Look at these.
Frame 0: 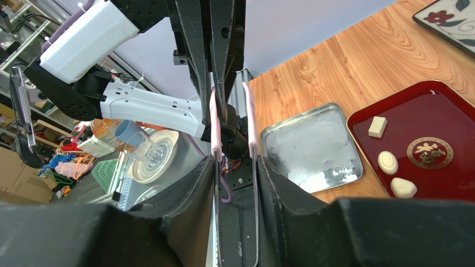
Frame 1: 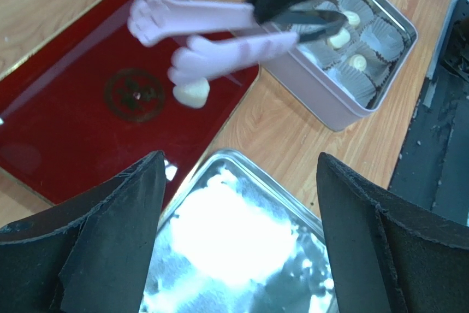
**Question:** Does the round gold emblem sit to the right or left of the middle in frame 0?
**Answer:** right

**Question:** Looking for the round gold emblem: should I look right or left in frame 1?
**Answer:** left

